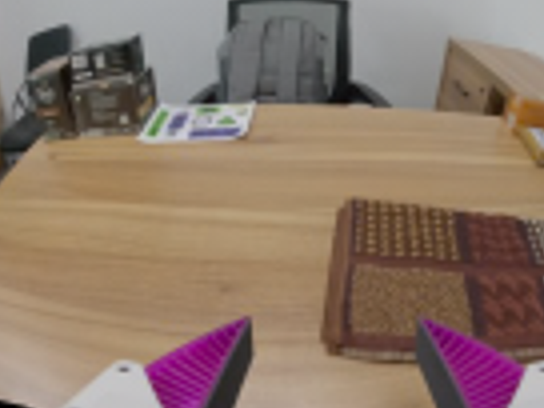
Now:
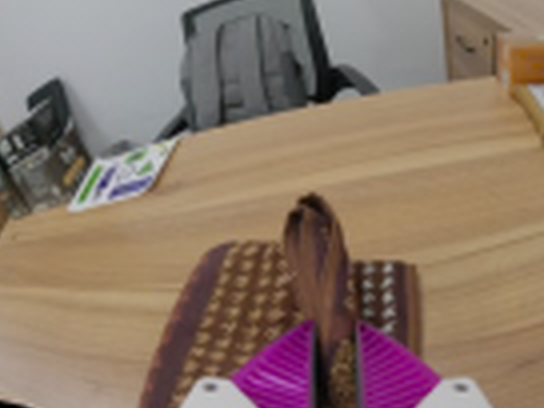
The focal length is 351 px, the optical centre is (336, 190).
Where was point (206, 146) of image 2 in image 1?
[284, 115]
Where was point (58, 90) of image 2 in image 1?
[64, 36]
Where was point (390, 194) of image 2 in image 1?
[446, 174]
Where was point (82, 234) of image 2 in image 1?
[164, 161]
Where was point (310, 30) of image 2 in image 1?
[339, 45]
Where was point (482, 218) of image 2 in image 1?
[504, 197]
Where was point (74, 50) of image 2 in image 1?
[93, 2]
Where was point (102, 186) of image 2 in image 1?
[174, 126]
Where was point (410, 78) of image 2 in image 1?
[395, 106]
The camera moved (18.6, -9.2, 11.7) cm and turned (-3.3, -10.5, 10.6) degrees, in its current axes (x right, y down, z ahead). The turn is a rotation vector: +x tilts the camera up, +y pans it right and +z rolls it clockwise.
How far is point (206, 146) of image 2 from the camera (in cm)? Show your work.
Match in image 1: (284, 115)
Lens distortion: too large to triangulate
Depth by eye ≈ 48.5 cm
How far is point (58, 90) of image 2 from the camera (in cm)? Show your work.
Match in image 1: (64, 36)
Lens distortion: too large to triangulate
Depth by eye ≈ 135.0 cm
